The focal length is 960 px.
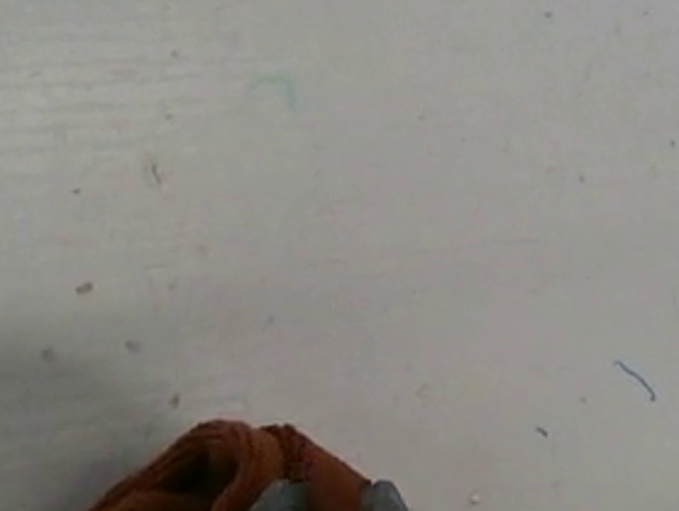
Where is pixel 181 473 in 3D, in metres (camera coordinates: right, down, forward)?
(-0.029, 0.041, 0.177)

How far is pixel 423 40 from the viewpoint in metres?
0.25

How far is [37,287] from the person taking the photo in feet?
0.64

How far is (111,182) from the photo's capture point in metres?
0.20

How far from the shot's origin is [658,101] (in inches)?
12.11

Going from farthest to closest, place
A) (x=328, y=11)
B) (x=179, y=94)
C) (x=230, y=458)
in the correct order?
(x=328, y=11) → (x=179, y=94) → (x=230, y=458)

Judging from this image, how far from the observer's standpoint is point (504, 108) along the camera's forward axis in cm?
26.9

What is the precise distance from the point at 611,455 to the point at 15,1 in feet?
0.69

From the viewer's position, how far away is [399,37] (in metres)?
0.25

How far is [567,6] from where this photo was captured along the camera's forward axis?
28.5cm

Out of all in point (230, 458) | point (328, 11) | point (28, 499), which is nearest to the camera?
point (230, 458)

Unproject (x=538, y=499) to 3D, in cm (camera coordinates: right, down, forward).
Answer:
(5.8, 7.2, 27.2)

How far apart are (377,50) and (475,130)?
1.46 inches

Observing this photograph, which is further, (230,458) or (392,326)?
(392,326)

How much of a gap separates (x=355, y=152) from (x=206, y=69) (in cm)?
4.3

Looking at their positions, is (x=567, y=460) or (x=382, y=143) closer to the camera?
(x=382, y=143)

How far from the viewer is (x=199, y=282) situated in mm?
215

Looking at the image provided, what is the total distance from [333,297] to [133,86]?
6.8cm

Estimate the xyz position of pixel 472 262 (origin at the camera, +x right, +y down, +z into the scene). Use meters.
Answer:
(0.037, 0.002, 0.261)

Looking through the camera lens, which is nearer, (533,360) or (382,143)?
(382,143)

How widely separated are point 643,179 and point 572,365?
0.218 ft

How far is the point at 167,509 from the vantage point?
0.17m

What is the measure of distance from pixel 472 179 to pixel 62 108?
112 mm
